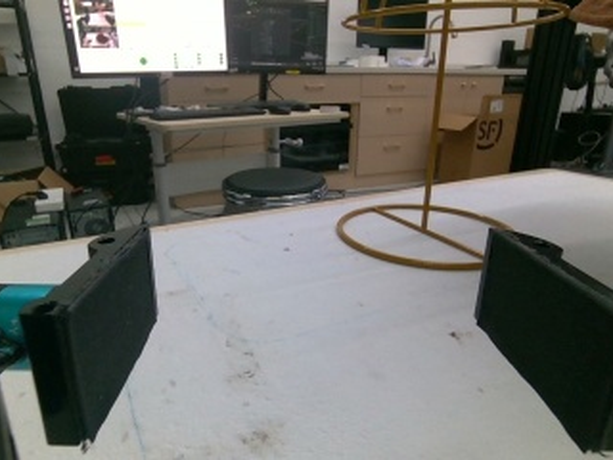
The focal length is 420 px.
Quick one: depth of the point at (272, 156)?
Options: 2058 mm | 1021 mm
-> 2058 mm
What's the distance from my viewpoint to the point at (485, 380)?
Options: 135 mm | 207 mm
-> 207 mm
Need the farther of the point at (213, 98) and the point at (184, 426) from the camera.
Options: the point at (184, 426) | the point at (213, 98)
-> the point at (213, 98)
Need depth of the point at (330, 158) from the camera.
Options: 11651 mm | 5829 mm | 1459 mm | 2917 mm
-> 2917 mm
